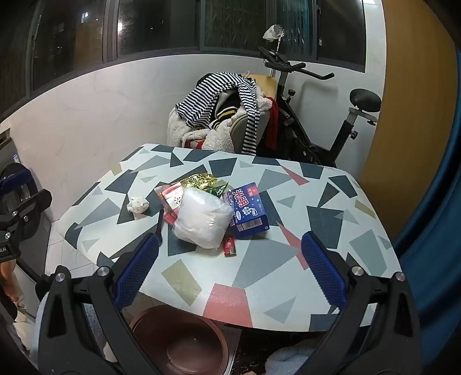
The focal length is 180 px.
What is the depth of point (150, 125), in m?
1.146
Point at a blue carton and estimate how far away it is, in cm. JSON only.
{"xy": [249, 212], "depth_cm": 36.3}
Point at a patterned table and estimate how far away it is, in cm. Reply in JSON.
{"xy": [259, 288], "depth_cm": 27.6}
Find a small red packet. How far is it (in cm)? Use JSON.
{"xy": [230, 245], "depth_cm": 34.7}
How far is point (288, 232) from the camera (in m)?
0.383
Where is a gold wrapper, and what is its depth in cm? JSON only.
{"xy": [199, 179], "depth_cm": 47.5}
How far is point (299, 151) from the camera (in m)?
1.025
